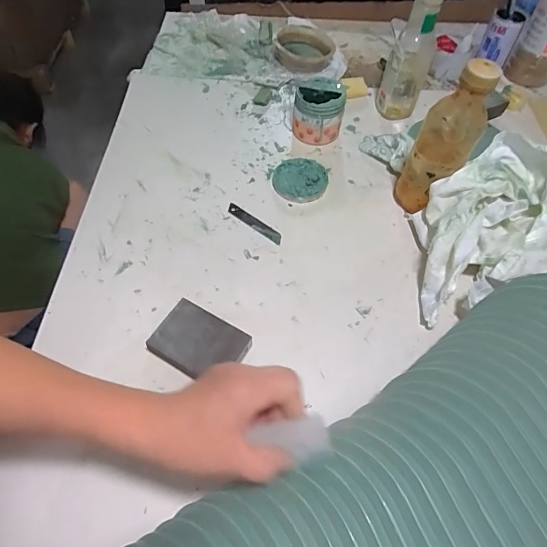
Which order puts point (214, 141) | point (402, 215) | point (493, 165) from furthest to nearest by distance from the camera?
1. point (214, 141)
2. point (402, 215)
3. point (493, 165)

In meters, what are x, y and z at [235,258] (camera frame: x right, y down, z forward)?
(-0.052, -0.020, 0.538)

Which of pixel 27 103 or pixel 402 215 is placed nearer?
pixel 402 215

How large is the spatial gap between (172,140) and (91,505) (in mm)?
530

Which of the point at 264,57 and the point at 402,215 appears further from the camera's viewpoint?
the point at 264,57

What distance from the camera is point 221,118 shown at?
27.84 inches

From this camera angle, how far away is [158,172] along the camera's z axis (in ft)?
2.021

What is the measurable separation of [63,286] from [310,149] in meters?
0.429

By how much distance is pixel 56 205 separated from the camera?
108.7 centimetres

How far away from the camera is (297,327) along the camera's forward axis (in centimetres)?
48.8

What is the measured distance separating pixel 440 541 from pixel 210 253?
15.53 inches

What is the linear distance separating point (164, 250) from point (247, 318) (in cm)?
15.5

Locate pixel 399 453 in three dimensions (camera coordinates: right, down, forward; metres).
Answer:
(0.098, 0.139, 0.309)

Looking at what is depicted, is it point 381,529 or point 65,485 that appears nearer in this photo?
point 381,529

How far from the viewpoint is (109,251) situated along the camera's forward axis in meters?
0.536

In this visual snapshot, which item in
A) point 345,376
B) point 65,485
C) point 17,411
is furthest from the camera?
point 345,376

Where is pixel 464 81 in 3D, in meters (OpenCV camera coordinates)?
(0.212, -0.214, 0.443)

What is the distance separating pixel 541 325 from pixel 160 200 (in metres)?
0.494

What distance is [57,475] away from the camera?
381 millimetres

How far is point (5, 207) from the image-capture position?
3.371ft

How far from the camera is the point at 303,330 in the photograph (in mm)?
486

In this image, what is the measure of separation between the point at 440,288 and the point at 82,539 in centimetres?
45.5

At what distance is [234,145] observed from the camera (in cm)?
66.3
